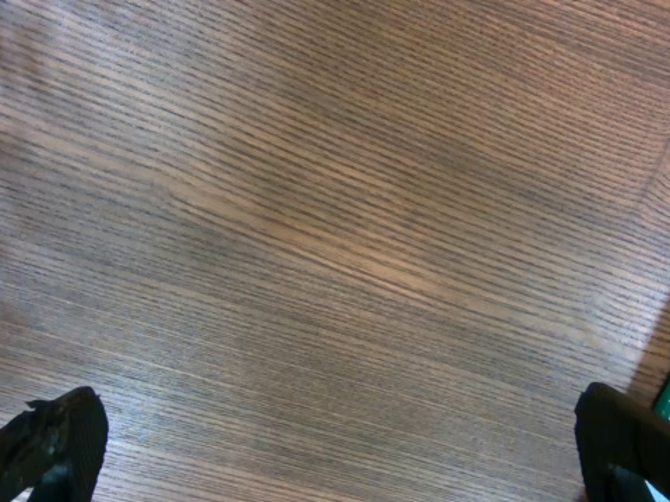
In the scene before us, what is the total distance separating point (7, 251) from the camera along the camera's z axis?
160 mm

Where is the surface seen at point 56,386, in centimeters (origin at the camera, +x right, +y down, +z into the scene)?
(-10.4, 5.1, 17.0)

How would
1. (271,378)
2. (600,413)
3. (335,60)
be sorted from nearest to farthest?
(600,413) → (335,60) → (271,378)

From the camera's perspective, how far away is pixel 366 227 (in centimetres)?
16.1

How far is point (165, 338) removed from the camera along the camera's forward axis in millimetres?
167

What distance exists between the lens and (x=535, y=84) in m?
0.154

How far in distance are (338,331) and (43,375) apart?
111mm

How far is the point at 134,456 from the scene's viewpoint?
0.176 metres

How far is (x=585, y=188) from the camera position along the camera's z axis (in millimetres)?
161

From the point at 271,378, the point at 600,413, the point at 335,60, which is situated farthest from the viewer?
the point at 271,378

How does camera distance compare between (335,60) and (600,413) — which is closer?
(600,413)

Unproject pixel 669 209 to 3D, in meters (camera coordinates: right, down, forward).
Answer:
(0.123, -0.015, 0.163)

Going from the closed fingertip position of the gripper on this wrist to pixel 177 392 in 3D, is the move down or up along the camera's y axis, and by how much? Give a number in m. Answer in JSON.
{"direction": "down", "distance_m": 0.020}

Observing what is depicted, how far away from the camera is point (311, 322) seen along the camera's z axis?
0.549 ft

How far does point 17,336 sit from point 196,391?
0.221 feet

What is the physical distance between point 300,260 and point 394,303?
38mm

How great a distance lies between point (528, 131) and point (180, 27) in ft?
0.401

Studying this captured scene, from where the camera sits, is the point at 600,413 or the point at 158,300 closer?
the point at 600,413

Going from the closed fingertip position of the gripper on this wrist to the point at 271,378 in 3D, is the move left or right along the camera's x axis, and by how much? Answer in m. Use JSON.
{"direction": "left", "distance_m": 0.024}

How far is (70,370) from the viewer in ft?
0.553

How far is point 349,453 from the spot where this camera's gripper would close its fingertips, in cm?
9.5

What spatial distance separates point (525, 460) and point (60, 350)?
0.185 meters

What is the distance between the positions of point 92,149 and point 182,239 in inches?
1.65

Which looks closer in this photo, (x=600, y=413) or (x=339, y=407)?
(x=600, y=413)

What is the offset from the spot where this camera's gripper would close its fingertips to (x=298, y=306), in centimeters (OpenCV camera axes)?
(-1.4, -1.4, 7.1)

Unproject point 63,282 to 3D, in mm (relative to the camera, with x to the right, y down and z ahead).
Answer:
(-97, 11, 162)

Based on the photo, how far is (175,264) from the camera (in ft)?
0.532
